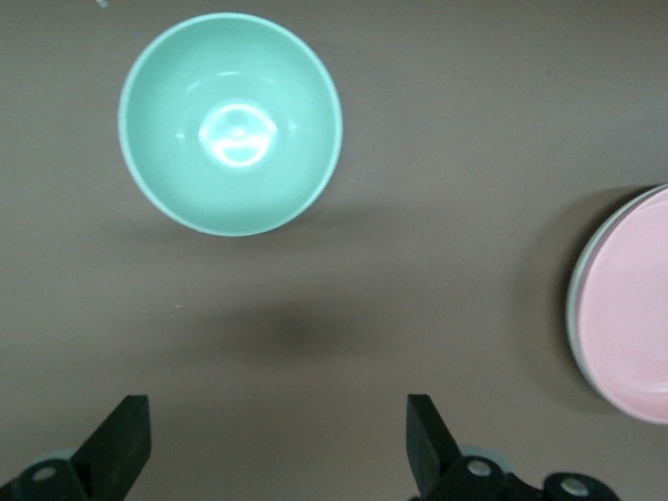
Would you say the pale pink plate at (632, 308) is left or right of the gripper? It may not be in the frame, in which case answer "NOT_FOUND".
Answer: right
